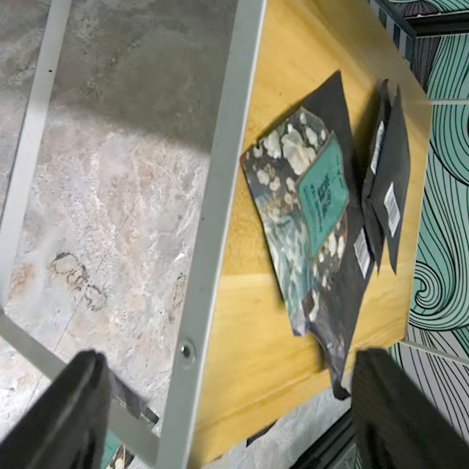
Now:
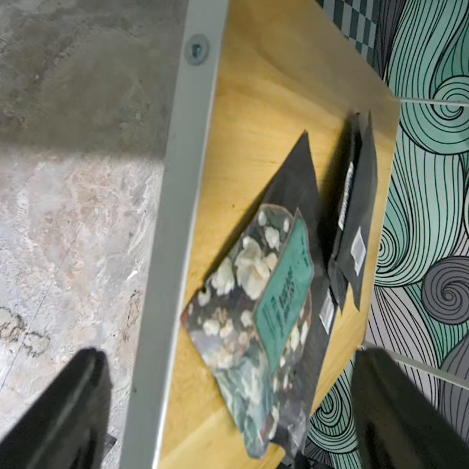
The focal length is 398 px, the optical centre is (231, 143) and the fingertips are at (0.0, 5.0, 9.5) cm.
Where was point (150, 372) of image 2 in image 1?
[215, 199]
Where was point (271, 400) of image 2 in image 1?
[311, 281]
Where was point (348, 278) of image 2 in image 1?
[383, 231]
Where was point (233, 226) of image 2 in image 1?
[281, 111]
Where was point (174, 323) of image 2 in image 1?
[235, 159]
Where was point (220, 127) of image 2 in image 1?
[272, 22]
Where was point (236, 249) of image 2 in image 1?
[283, 129]
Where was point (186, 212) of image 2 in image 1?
[244, 76]
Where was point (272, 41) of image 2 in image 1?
out of view
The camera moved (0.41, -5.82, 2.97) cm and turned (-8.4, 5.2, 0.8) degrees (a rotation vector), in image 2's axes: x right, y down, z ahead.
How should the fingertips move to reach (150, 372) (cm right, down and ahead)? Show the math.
Match in image 1: (215, 199)
Lens distortion: small
Corrected for the turn = (215, 199) rotated by (8.4, -5.2, -0.8) degrees = (179, 141)
Shift in y = 141 − 372 = -231 px
Pixels from centre = 141 − 143 = -2 px
Depth = (focal length × move down − pixels from centre × move ahead) / shift = (398 × (-5.82) − (-2) × 2.97) / (-231) = (-2316.36 − (-5.94)) / (-231) = -2310.42 / (-231) = 10.0 cm
Right of the camera ≈ -2.0 cm
Down from the camera ≈ 5.4 cm
Offset = (right, down, depth) − fingertips = (-2.0, 5.4, 10.0) − (0.0, 5.0, 9.5) = (-2.0, 0.4, 0.5) cm
If I closed now, would that point be between the fingertips? maybe
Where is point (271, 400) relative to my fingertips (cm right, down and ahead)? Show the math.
Match in image 1: (311, 281)
Lens distortion: small
Corrected for the turn = (311, 281) rotated by (8.4, -5.2, -0.8) degrees = (273, 216)
Shift in y = 216 − 400 = -184 px
Pixels from centre = 216 − 143 = 73 px
Depth = (focal length × move down − pixels from centre × move ahead) / shift = (398 × (-5.82) − 73 × 2.97) / (-184) = (-2316.36 − 216.81) / (-184) = -2533.17 / (-184) = 13.8 cm
Right of the camera ≈ 1.4 cm
Down from the camera ≈ 8.4 cm
Offset = (right, down, depth) − fingertips = (1.4, 8.4, 13.8) − (0.0, 5.0, 9.5) = (1.4, 3.4, 4.3) cm
If I closed now, would that point be between the fingertips? no
